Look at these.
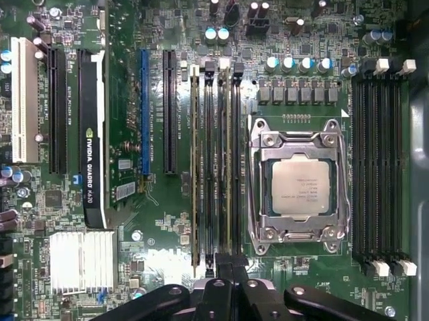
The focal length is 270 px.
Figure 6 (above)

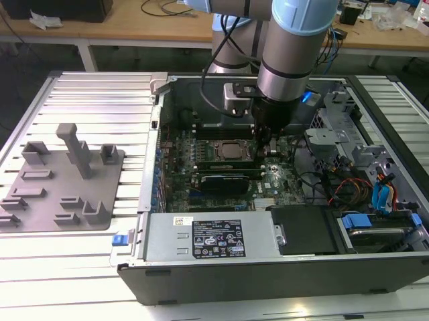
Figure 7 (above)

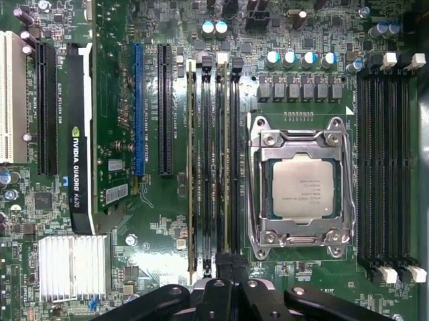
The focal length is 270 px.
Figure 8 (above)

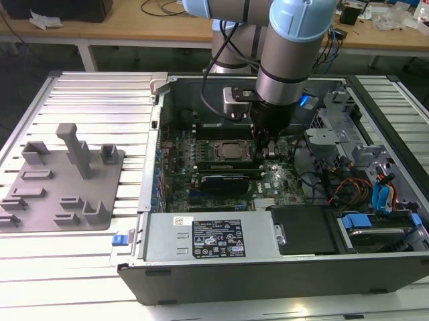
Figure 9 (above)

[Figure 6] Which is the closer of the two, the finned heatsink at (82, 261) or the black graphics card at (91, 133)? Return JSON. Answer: {"value": "black graphics card"}
